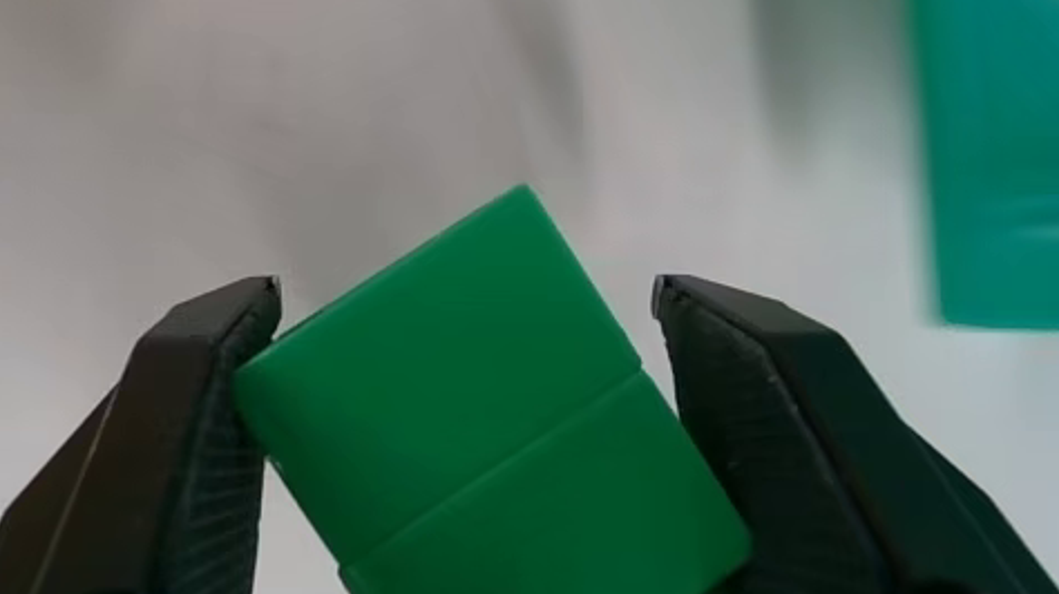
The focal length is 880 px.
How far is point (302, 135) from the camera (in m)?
0.130
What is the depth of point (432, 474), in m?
0.078
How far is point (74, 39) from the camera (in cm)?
12.5
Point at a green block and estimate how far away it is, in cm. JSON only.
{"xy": [497, 465], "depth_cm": 7.8}
